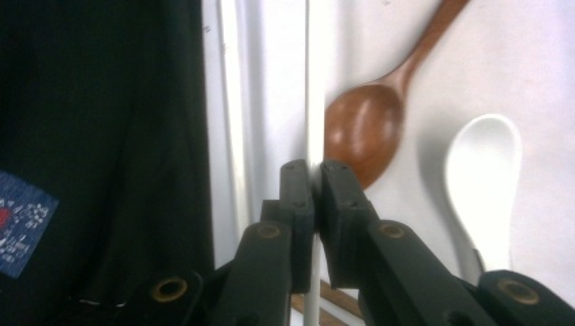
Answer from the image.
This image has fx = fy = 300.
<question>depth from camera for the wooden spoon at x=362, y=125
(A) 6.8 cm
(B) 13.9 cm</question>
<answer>(B) 13.9 cm</answer>
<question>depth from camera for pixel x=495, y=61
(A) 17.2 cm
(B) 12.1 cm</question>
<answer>(A) 17.2 cm</answer>
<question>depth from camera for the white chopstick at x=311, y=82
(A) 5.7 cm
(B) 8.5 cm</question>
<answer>(B) 8.5 cm</answer>
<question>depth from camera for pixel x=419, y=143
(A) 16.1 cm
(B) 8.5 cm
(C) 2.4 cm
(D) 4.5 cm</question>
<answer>(A) 16.1 cm</answer>
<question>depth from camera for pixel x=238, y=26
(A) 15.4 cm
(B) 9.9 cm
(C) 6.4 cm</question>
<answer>(A) 15.4 cm</answer>
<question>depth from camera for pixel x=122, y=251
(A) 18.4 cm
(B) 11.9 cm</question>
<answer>(A) 18.4 cm</answer>
